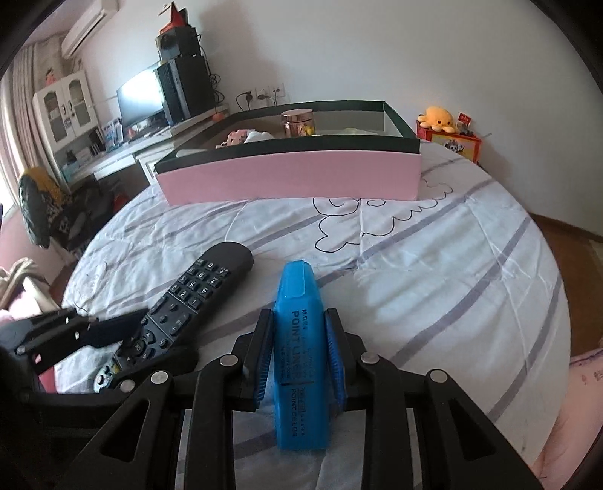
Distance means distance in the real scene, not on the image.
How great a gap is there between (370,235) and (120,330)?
7.20 inches

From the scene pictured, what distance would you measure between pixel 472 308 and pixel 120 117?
2276 millimetres

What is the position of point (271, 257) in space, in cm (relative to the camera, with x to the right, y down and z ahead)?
(-1.7, -0.1, 16.0)

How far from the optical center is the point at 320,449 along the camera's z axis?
72 mm

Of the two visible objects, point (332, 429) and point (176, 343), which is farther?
point (176, 343)

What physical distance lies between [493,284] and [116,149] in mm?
2051

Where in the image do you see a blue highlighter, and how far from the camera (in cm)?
(299, 339), 9.8 cm

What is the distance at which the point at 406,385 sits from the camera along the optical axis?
0.215ft

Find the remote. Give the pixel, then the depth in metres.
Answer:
(189, 297), 0.129 metres

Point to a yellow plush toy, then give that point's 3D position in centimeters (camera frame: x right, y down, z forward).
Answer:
(437, 117), at (65.1, -65.4, 78.0)

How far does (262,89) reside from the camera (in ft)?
3.417

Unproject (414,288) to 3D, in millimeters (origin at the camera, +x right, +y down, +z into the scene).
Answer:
(68, 17, 121)

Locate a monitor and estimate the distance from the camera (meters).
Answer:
(139, 98), 0.987 meters

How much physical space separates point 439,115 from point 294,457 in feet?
3.985

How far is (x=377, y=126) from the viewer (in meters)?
0.332

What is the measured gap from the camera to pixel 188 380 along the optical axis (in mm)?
69

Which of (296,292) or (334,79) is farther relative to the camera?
(334,79)

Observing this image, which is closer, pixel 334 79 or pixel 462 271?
pixel 462 271

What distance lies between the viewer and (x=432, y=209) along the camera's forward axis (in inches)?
6.71

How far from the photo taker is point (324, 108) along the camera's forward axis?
332mm

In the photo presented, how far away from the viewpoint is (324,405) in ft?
0.265
